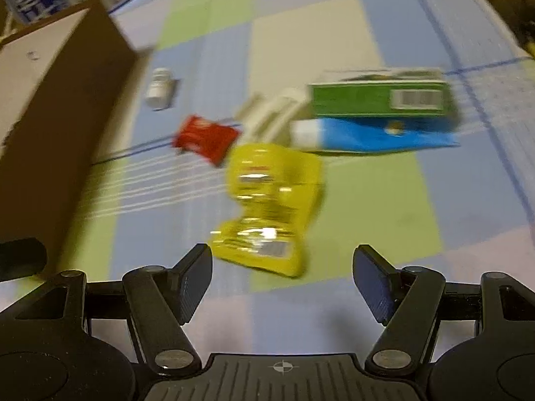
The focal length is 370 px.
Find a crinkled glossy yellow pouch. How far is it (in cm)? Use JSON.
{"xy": [276, 183], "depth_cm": 29.6}
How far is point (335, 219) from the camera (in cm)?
28.7
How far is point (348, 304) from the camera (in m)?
0.25
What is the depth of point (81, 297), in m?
0.07
